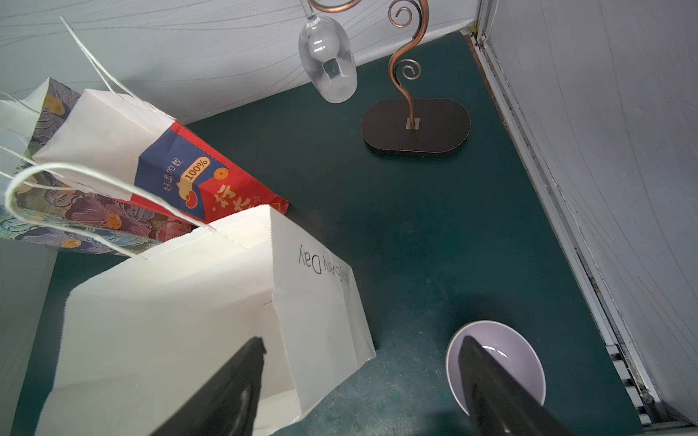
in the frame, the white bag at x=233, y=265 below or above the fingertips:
above
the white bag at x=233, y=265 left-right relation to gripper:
left
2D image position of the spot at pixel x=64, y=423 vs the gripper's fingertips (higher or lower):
lower
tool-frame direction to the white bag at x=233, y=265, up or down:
down
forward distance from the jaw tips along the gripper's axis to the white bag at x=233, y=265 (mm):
162
